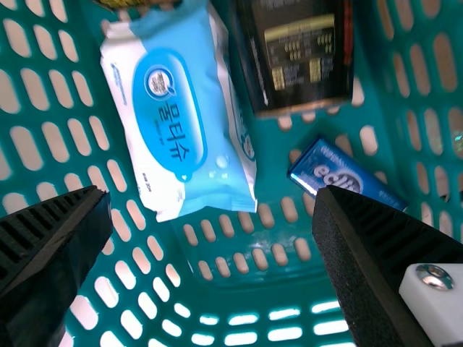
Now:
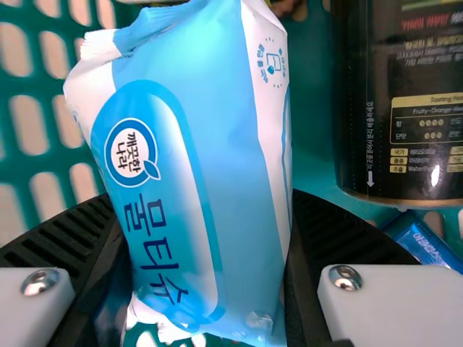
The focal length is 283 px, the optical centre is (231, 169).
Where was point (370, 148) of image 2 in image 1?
[260, 76]
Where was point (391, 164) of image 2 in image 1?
[275, 83]
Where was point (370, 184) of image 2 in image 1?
[266, 103]
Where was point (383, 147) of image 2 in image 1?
[267, 72]
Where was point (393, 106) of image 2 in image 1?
[266, 40]
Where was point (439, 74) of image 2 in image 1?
[289, 11]
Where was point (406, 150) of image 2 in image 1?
[281, 69]
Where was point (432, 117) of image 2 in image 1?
[292, 42]
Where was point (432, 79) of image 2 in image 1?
[286, 16]
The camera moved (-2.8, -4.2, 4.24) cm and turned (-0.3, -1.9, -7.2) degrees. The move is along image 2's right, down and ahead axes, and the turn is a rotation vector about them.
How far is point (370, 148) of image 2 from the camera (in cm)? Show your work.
Match in image 1: (260, 76)
Lens distortion: small
Corrected for the turn = (260, 76) rotated by (0.3, 1.9, 7.2) degrees = (281, 79)
Parallax in x = 281 − 370 = -89 px
Pixels from centre = 281 − 231 = 50 px
Depth = (focal length × move right − pixels from centre × move ahead) ÷ parallax = (283 × (-2.8) − 50 × 4.24) ÷ (-89) = (-792.4 − 212) ÷ (-89) = -1004.4 ÷ (-89) = 11.3 cm
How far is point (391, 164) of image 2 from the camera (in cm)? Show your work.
Match in image 1: (275, 83)
Lens distortion: small
Corrected for the turn = (275, 83) rotated by (0.3, 1.9, 7.2) degrees = (295, 88)
Parallax in x = 295 − 391 = -96 px
Pixels from centre = 295 − 231 = 64 px
Depth = (focal length × move right − pixels from centre × move ahead) ÷ parallax = (283 × (-2.8) − 64 × 4.24) ÷ (-96) = (-792.4 − 271.36) ÷ (-96) = -1063.76 ÷ (-96) = 11.1 cm
